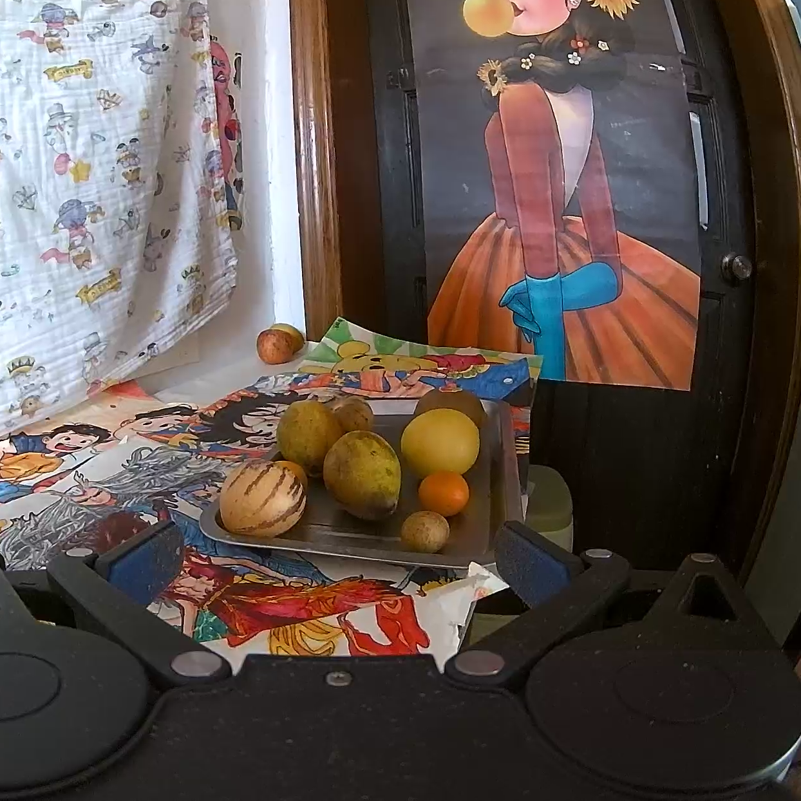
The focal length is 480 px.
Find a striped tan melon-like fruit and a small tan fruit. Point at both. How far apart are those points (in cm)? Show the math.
Striped tan melon-like fruit: at (263, 498), depth ≈ 27.8 cm
Small tan fruit: at (425, 530), depth ≈ 26.0 cm
Offset in the image plane ≈ 9.4 cm
Depth offset = 27.8 - 26.0 = 1.8 cm
Distance = sqrt(offset in the image plane^2 + depth offset^2) = sqrt(9.4^2 + 1.8^2) = 9.6 cm
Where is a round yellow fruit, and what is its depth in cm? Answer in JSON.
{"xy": [440, 442], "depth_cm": 33.7}
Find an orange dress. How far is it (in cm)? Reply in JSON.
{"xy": [566, 223], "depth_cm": 83.0}
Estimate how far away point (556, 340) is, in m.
0.91
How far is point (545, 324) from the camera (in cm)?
91.1
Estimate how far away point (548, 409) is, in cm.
96.3
